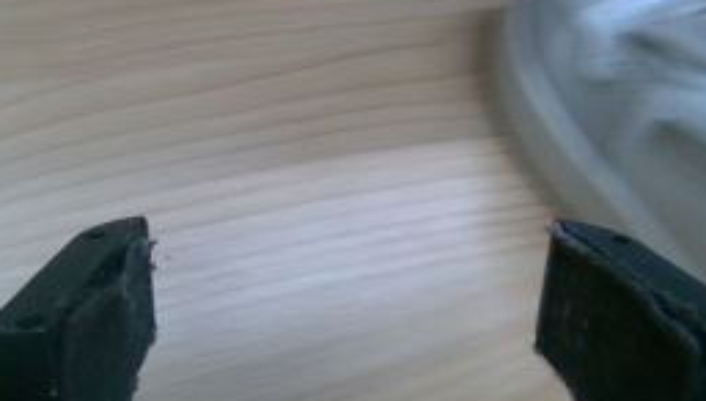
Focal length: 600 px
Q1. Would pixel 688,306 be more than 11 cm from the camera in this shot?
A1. no

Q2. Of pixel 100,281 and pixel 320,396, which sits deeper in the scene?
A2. pixel 320,396

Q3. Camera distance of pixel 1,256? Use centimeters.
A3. About 13.1 cm from the camera.

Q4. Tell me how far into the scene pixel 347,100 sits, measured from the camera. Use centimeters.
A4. About 18.8 cm from the camera.

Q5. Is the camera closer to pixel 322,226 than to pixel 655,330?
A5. no

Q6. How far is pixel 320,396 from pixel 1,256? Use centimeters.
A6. They're about 8.1 cm apart.

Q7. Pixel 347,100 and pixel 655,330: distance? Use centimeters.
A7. Approximately 12.9 cm.

